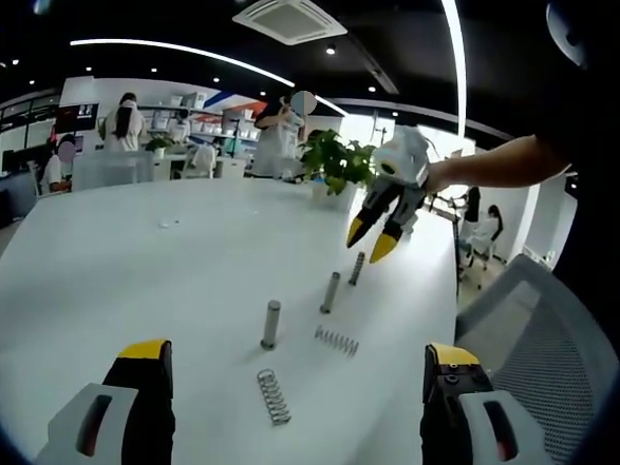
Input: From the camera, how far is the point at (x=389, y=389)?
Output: 6.7 in
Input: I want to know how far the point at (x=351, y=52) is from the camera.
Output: 112.0 in
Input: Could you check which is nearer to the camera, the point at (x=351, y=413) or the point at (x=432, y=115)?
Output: The point at (x=351, y=413)
